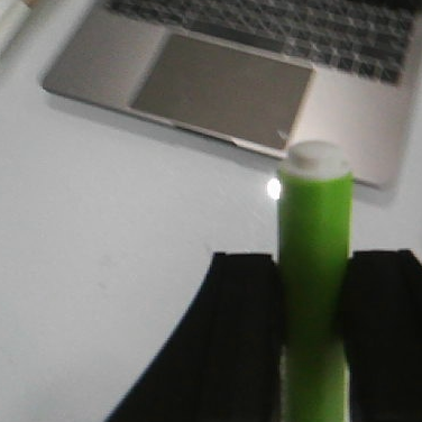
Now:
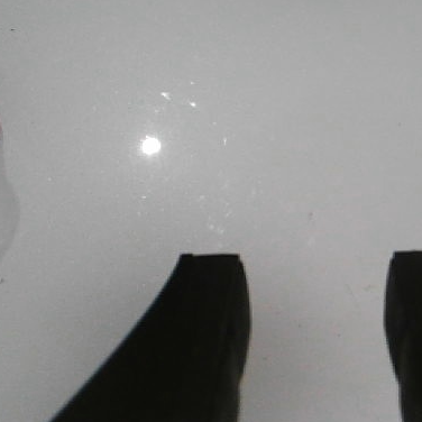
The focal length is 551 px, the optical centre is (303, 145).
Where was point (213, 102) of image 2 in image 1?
out of view
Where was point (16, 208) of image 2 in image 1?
out of view
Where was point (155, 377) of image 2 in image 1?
on the gripper
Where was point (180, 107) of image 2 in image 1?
out of view
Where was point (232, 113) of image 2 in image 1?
out of view
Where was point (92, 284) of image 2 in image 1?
out of view
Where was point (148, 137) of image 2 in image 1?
out of view
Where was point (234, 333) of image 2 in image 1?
on the gripper
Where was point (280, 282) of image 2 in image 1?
out of view
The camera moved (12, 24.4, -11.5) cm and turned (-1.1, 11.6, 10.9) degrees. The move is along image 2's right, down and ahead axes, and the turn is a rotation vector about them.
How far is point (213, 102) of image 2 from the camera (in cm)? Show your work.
In image 1: out of view, so can't triangulate
Depth by eye: about 43.1 cm
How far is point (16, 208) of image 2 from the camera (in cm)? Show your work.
In image 1: out of view, so can't triangulate
Depth by eye: about 37.7 cm
